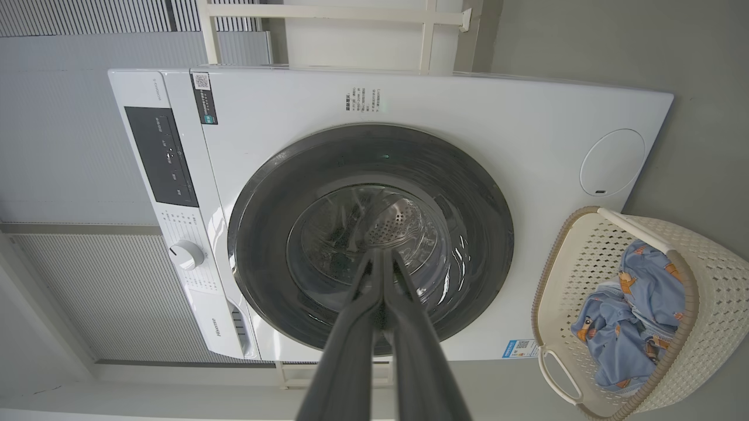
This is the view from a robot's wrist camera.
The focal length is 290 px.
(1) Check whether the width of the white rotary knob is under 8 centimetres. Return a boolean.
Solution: true
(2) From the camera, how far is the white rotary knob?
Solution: about 48.8 centimetres
